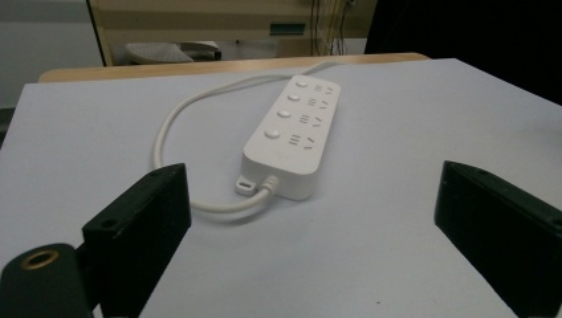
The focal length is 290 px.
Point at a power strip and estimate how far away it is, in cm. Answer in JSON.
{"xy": [284, 149], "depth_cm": 25.5}
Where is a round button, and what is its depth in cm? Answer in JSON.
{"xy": [272, 133], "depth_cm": 26.8}
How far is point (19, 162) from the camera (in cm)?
24.7
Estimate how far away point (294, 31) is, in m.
1.601
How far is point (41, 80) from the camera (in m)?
0.391
